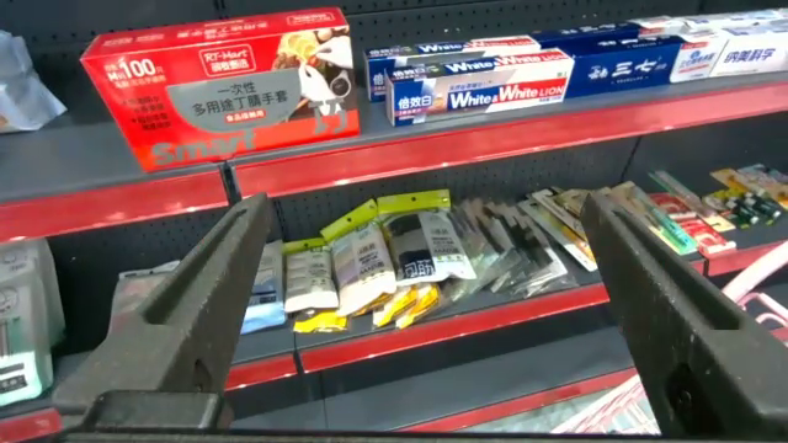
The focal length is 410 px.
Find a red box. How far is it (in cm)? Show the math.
Position in the image: (225, 87)
Endpoints: (108, 104), (353, 75)
Size in the image = sqrt((353 - 108)^2 + (104 - 75)^2) = 247 px
True size ≈ 22.7 cm
Depth = focal length * true size / size in the image = 410 * 22.7 / 247 = 37.7 cm
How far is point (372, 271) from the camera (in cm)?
73.3
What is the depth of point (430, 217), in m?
0.800
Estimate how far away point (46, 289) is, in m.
0.739
